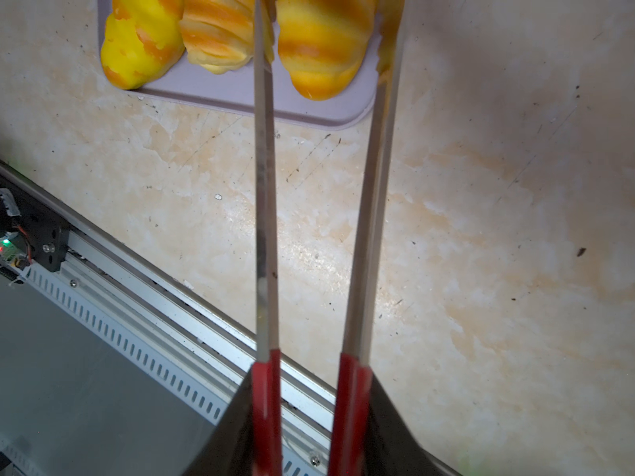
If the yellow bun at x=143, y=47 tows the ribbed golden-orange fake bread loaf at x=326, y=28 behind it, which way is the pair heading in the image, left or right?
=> left
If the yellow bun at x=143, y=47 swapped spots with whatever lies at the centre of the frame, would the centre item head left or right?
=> left
